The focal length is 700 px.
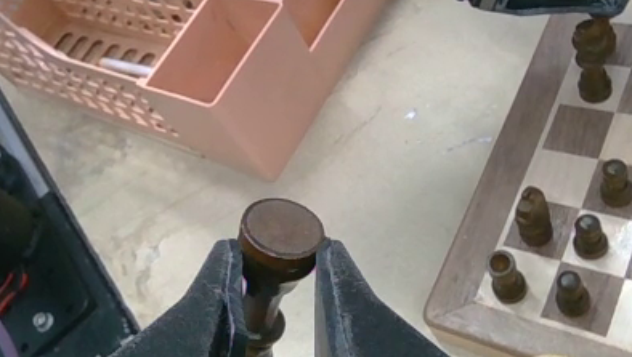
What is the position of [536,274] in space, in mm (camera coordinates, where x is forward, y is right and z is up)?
(348, 109, -48)

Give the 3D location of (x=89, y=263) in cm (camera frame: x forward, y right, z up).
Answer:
(49.4, -16.3, -6.1)

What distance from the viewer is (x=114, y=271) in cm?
48.6

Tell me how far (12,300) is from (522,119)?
0.36 metres

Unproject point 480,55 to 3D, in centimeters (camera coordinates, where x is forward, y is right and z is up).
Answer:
(46.5, 10.8, 8.2)

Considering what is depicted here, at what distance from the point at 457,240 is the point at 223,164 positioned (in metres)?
0.19

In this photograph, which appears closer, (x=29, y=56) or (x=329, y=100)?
(x=329, y=100)

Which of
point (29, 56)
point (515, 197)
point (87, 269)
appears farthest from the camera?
point (29, 56)

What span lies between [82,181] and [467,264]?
0.32 m

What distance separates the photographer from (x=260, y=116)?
1.446ft

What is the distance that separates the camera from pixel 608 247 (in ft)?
1.12

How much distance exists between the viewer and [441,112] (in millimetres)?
451

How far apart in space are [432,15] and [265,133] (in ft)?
0.50

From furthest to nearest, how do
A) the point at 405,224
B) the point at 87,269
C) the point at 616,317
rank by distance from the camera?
the point at 87,269, the point at 405,224, the point at 616,317

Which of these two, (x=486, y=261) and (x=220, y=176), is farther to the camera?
(x=220, y=176)

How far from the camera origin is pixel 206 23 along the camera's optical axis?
1.513ft

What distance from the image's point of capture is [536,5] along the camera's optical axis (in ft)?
1.16

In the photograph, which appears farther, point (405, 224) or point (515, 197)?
point (405, 224)

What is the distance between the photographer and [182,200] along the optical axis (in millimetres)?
496

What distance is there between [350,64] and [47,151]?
0.894 feet

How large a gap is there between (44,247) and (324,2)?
27.2 cm

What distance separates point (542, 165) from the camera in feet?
1.24

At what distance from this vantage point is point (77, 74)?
50.3 centimetres
